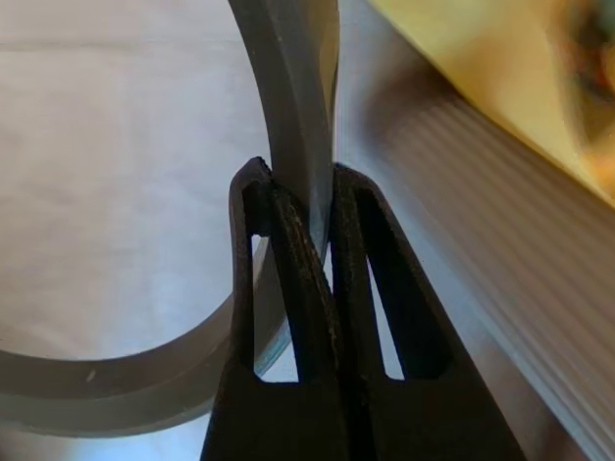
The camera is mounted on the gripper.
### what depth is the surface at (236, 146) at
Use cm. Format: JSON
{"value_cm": 61.9}

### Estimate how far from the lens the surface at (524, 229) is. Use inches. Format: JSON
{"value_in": 15.0}

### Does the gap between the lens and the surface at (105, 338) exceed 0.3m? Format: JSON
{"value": true}

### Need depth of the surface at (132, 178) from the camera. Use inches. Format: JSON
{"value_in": 23.9}

